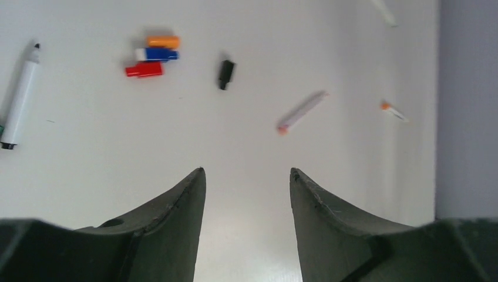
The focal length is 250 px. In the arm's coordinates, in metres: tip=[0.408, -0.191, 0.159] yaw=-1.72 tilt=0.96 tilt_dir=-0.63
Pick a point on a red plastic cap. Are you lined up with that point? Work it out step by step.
Red plastic cap: at (145, 70)
Spot straight below the gripper: (173, 150)
Gap right in the image ≈ -0.028 m
Gap up in the image ≈ 0.081 m
Image right, in the arm's axes = (cos(yaw), sin(yaw)) = (cos(-1.72), sin(-1.72)) = (-0.149, -0.989)
Image up, in the arm's axes = (-sin(yaw), cos(yaw)) = (0.989, -0.149)
Move = gap right · image right + gap up · image up = -0.028 · (-0.149, -0.989) + 0.081 · (0.989, -0.149) = (0.084, 0.016) m
Target = tip + move = (0.408, -0.191) + (0.084, 0.016) = (0.492, -0.175) m
Length of the move = √(0.084² + 0.016²) = 0.086 m
Lined up (within 0.02 m)? 0.086 ≥ 0.02, so no
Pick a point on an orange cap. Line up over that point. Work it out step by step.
Orange cap: at (168, 42)
Spot straight below the gripper: (173, 150)
Gap right in the image ≈ -0.004 m
Gap up in the image ≈ 0.111 m
Image right, in the arm's axes = (cos(yaw), sin(yaw)) = (cos(-1.72), sin(-1.72)) = (-0.149, -0.989)
Image up, in the arm's axes = (-sin(yaw), cos(yaw)) = (0.989, -0.149)
Move = gap right · image right + gap up · image up = -0.004 · (-0.149, -0.989) + 0.111 · (0.989, -0.149) = (0.110, -0.013) m
Target = tip + move = (0.408, -0.191) + (0.110, -0.013) = (0.518, -0.204) m
Length of the move = √(0.110² + (-0.013)²) = 0.111 m
Already lined up (within 0.02 m)? 0.111 ≥ 0.02, so no
